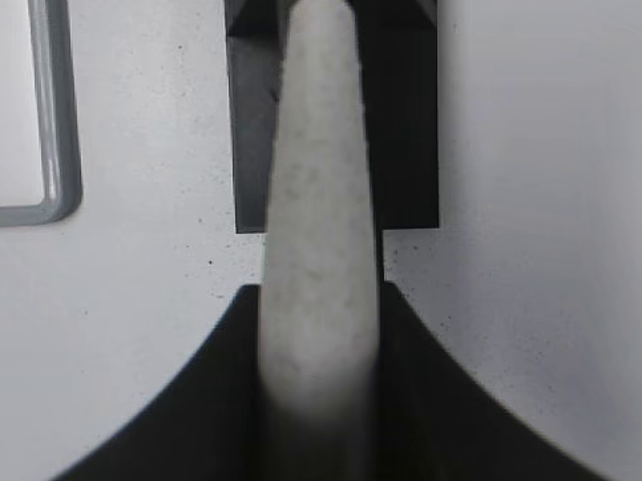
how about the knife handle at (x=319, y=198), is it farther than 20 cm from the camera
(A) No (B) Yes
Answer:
A
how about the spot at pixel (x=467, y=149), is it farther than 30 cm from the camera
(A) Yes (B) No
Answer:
B
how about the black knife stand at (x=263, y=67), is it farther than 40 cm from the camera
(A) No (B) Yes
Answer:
A
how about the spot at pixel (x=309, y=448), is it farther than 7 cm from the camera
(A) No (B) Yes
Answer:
B
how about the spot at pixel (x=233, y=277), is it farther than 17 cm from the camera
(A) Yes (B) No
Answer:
A
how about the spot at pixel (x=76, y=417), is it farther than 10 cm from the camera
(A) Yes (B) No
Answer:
A
